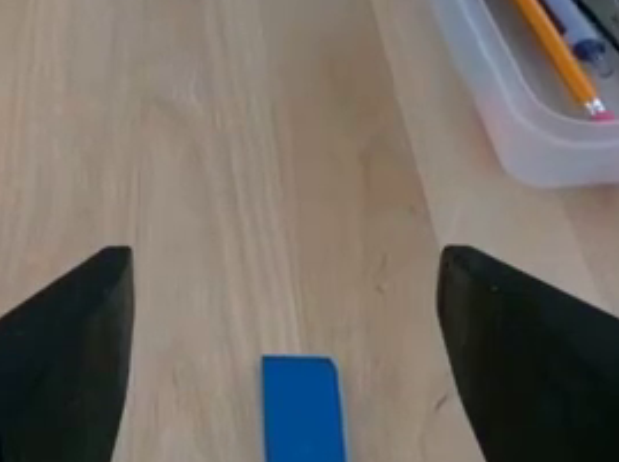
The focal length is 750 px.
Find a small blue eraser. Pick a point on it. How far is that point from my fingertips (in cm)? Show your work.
Where the fingertips would meet: pixel (284, 274), depth ≈ 10.9 cm
Small blue eraser: pixel (307, 447), depth ≈ 18.6 cm
Forward = object depth − fingertip depth = 18.6 − 10.9 = 7.7 cm
Right of the fingertips ≈ 1.3 cm
Down from the fingertips ≈ 5.7 cm
Straight-line distance = √(forward² + right² + down²) = √(7.7² + 1.3² + 5.7²) = 9.7 cm
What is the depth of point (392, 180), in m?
0.249
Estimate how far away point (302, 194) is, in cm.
24.3
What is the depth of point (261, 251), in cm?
22.8
